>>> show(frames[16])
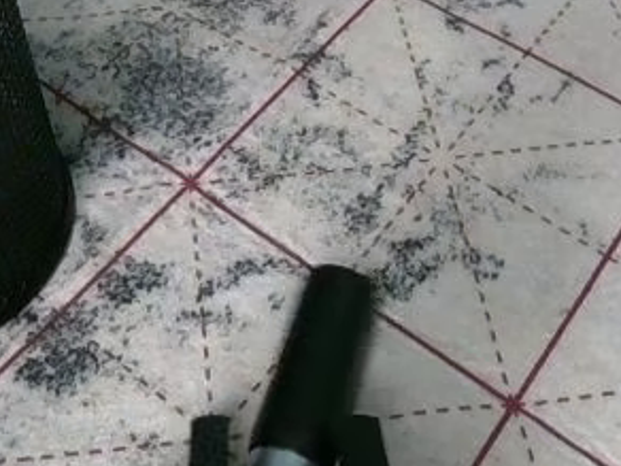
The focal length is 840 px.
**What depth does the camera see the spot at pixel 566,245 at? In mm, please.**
Maybe 222 mm.

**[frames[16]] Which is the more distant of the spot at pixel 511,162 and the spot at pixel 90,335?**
Probably the spot at pixel 511,162.

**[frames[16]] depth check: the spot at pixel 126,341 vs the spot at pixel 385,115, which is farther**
The spot at pixel 385,115 is further.

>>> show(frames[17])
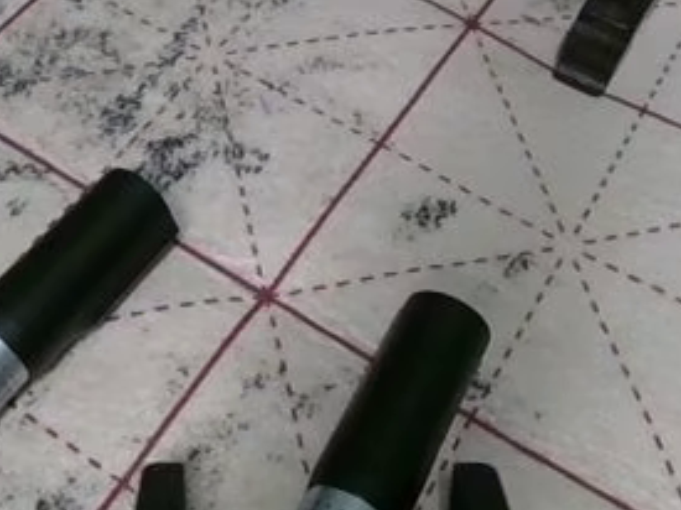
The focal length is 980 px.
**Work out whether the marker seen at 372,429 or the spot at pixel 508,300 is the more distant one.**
The farther one is the spot at pixel 508,300.

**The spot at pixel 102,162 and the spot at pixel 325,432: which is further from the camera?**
The spot at pixel 102,162 is further.

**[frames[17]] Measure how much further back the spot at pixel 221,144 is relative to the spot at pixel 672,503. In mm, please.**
38 mm behind.

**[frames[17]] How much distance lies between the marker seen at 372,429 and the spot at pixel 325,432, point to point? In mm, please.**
Around 18 mm.

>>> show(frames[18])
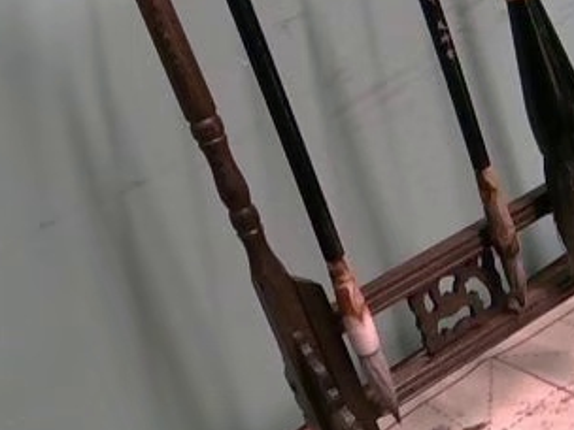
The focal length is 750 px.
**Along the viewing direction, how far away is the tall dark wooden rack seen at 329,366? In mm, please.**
272 mm, roughly.

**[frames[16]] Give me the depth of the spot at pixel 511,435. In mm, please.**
Its depth is about 194 mm.

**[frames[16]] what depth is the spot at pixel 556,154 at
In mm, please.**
I'd estimate 237 mm.

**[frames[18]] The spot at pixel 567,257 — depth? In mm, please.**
Around 311 mm.

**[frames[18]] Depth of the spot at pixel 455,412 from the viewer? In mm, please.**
I'd say 346 mm.

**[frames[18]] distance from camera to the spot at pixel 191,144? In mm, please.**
366 mm, roughly.

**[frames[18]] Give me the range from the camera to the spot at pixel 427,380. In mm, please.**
That's 291 mm.

